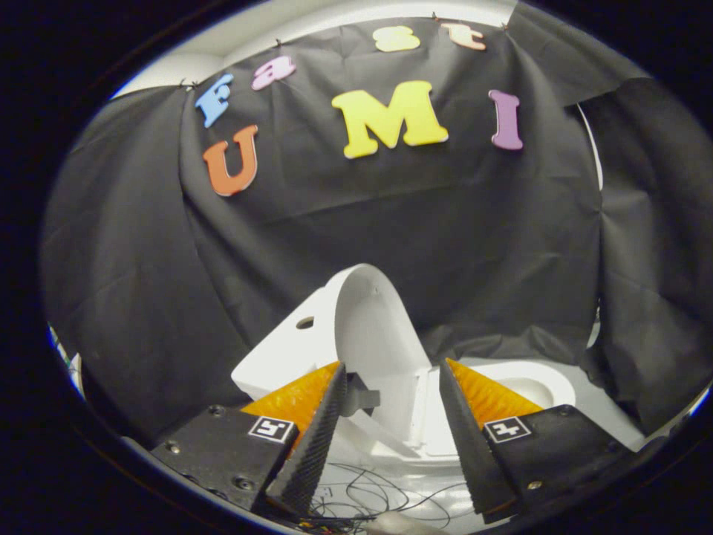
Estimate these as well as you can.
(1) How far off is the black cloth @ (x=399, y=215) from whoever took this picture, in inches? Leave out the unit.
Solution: 36.0
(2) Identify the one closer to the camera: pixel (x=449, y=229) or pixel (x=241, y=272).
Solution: pixel (x=449, y=229)
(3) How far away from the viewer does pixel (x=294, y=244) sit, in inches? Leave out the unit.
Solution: 40.4
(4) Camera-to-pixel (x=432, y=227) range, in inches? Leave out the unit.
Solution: 35.9
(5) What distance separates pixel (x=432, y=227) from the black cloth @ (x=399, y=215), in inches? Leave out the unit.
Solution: 5.7
